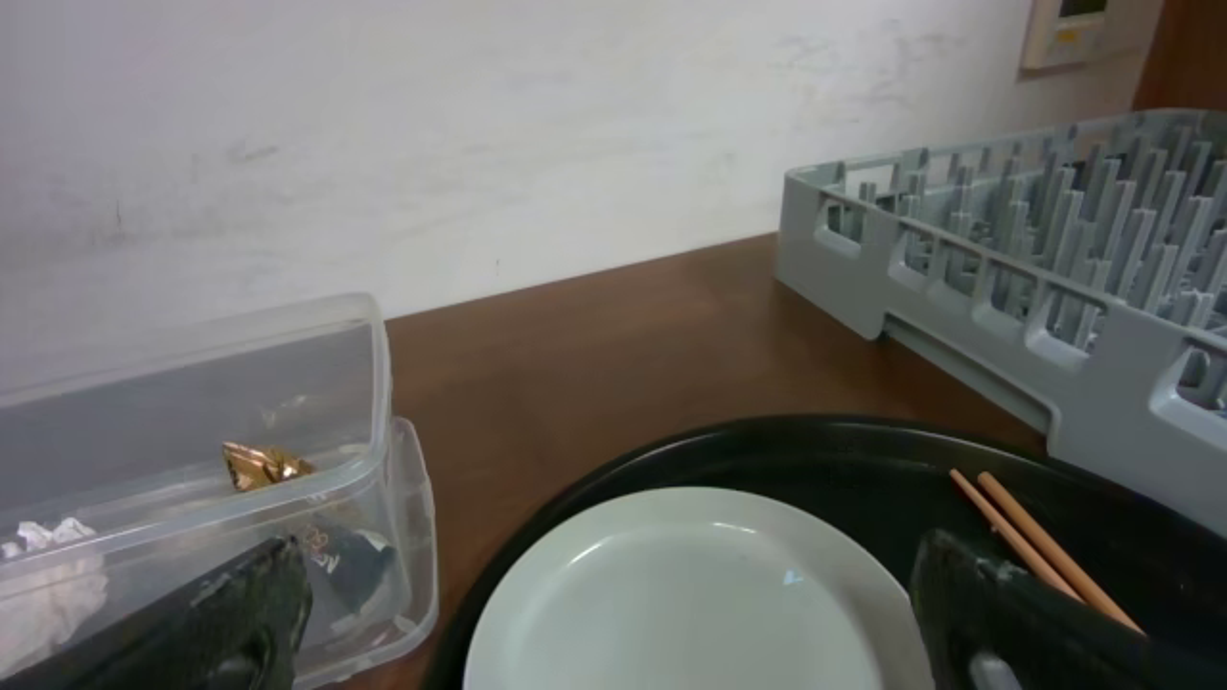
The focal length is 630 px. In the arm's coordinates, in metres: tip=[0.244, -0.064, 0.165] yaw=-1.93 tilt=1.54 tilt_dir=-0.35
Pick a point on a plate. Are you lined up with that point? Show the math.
Plate: pixel (693, 587)
Spot straight below the gripper: below the picture
Offset right in the picture ≈ 0.024 m
Offset up in the picture ≈ 0.140 m
Picture right, in the arm's axes = (cos(yaw), sin(yaw)) = (cos(-1.93), sin(-1.93)) = (-0.352, -0.936)
Picture up, in the arm's axes = (-sin(yaw), cos(yaw)) = (0.936, -0.352)
Move = offset right · picture right + offset up · picture up = 0.024 · (-0.352, -0.936) + 0.140 · (0.936, -0.352) = (0.123, -0.072) m
New position = tip + move = (0.244, -0.064) + (0.123, -0.072) = (0.367, -0.136) m
Distance to move = √(0.123² + (-0.072)²) = 0.143 m
Lined up (within 0.02 m)? 0.143 ≥ 0.02, so no
